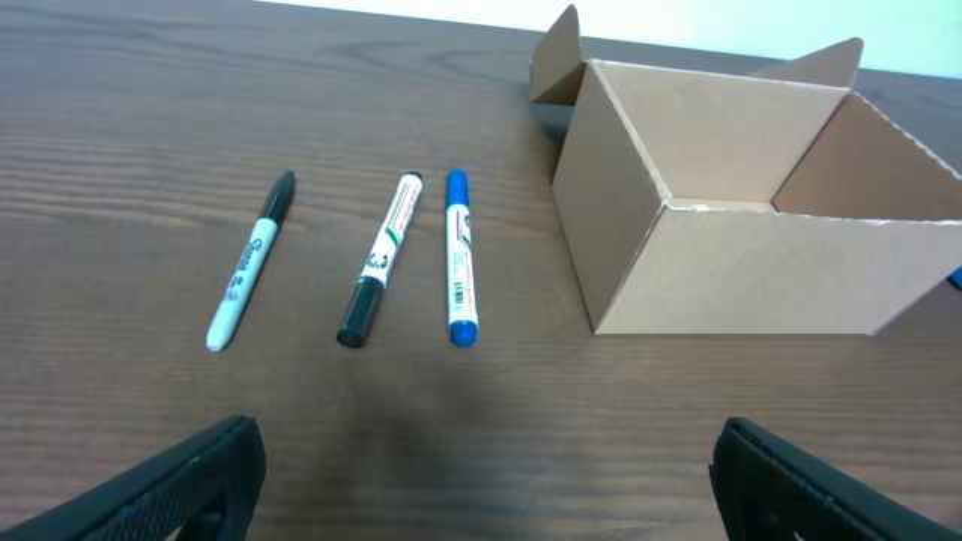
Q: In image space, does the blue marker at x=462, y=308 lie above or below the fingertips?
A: above
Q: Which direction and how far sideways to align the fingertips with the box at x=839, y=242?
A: 17.0 cm right
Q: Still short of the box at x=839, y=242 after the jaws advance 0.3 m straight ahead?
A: no
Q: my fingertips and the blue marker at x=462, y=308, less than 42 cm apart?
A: yes
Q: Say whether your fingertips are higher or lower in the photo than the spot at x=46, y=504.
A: higher
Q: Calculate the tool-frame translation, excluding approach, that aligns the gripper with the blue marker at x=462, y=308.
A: 1.1 cm left and 6.1 cm down
